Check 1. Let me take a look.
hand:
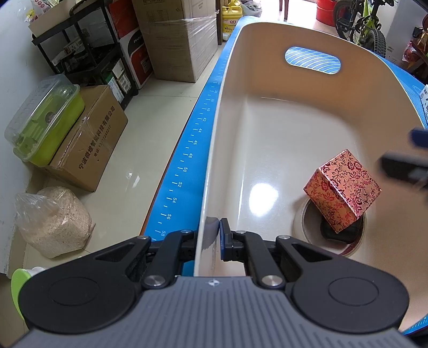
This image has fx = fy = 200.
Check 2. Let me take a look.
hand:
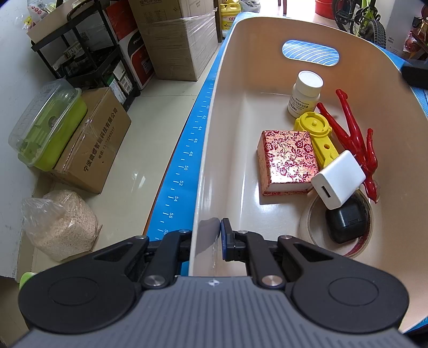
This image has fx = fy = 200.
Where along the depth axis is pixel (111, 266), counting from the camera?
63 mm.
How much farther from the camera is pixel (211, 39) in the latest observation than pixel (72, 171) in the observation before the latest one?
346 mm.
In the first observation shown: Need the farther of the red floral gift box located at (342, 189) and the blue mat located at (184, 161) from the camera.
The blue mat.
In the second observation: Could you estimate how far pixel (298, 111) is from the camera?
229 mm.
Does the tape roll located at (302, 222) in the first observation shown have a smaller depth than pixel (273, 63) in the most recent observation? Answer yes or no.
Yes.
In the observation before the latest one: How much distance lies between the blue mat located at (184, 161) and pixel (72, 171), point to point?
565 mm.
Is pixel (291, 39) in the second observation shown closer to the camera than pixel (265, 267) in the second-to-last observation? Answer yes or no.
No.
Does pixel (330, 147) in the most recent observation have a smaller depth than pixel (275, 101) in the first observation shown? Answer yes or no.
Yes.
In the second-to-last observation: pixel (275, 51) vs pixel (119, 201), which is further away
Pixel (119, 201).
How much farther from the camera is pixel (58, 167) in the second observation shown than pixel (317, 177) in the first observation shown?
366 mm.
